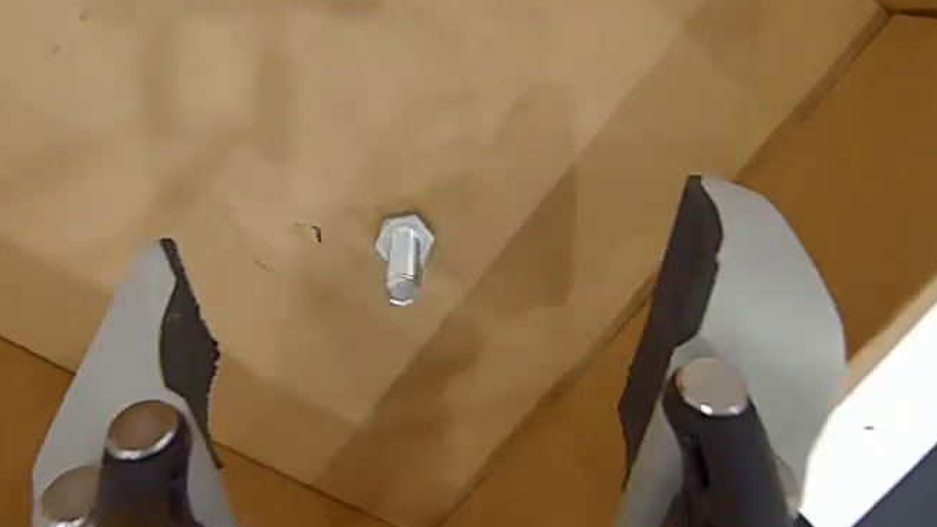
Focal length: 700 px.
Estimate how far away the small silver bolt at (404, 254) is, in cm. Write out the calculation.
Physical size ≈ 2.3 cm
Endpoints: (404, 213), (404, 305)
Size in pixels = 305 - 213 = 92 px
Distance = focal length × physical size / size in pixels = 700 × 2.3 / 92 = 17.5 cm
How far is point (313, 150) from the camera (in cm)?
16.6
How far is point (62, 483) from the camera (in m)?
0.084
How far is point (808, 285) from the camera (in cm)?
9.3
